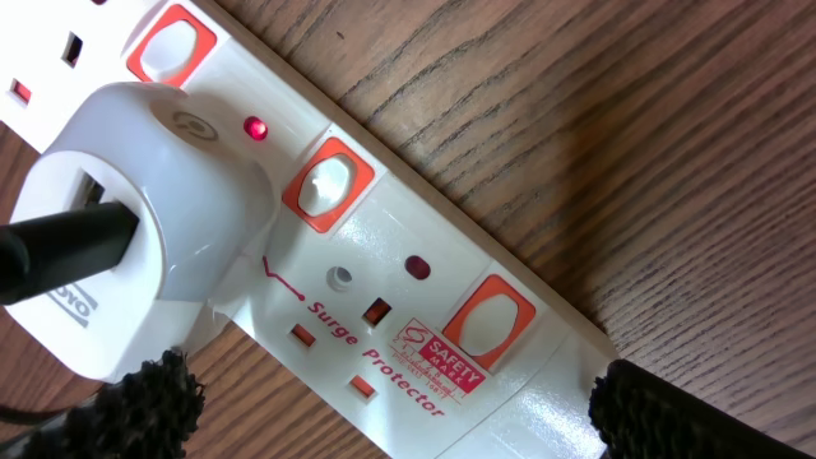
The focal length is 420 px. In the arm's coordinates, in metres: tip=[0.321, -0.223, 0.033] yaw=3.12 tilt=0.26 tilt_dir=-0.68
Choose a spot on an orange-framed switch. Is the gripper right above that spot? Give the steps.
Orange-framed switch: pixel (494, 316)
Where the gripper would land: (415, 346)
Error right in the picture ≈ 0.020 m
Error up in the picture ≈ 0.008 m
Picture right, in the arm's axes = (cos(yaw), sin(yaw)) = (cos(3.12), sin(3.12)) = (-1.000, 0.022)
Picture up, in the arm's axes = (-sin(yaw), cos(yaw)) = (-0.022, -1.000)
Move = error right × picture right + error up × picture up = 0.020 × (-1.000, 0.022) + 0.008 × (-0.022, -1.000) = (-0.020, -0.008) m
Target = tip + move = (0.321, -0.223) + (-0.020, -0.008) = (0.301, -0.231) m
Distance to move = √((-0.020)² + (-0.008)²) = 0.022 m
Lined up (within 0.02 m)? 0.022 ≥ 0.02, so no
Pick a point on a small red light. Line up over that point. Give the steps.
Small red light: pixel (256, 128)
Where the gripper would land: (415, 346)
Error right in the picture ≈ -0.043 m
Error up in the picture ≈ 0.055 m
Picture right, in the arm's axes = (cos(yaw), sin(yaw)) = (cos(3.12), sin(3.12)) = (-1.000, 0.022)
Picture up, in the arm's axes = (-sin(yaw), cos(yaw)) = (-0.022, -1.000)
Move = error right × picture right + error up × picture up = -0.043 × (-1.000, 0.022) + 0.055 × (-0.022, -1.000) = (0.042, -0.056) m
Target = tip + move = (0.321, -0.223) + (0.042, -0.056) = (0.363, -0.279) m
Distance to move = √(0.042² + (-0.056)²) = 0.070 m
Lined up before the move (within 0.02 m)? 0.070 ≥ 0.02, so no
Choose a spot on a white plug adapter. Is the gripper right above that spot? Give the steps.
White plug adapter: pixel (143, 152)
Where the gripper would land: (415, 346)
Error right in the picture ≈ -0.047 m
Error up in the picture ≈ 0.051 m
Picture right, in the arm's axes = (cos(yaw), sin(yaw)) = (cos(3.12), sin(3.12)) = (-1.000, 0.022)
Picture up, in the arm's axes = (-sin(yaw), cos(yaw)) = (-0.022, -1.000)
Move = error right × picture right + error up × picture up = -0.047 × (-1.000, 0.022) + 0.051 × (-0.022, -1.000) = (0.046, -0.052) m
Target = tip + move = (0.321, -0.223) + (0.046, -0.052) = (0.367, -0.275) m
Distance to move = √(0.046² + (-0.052)²) = 0.069 m
Lined up (within 0.02 m)? 0.069 ≥ 0.02, so no
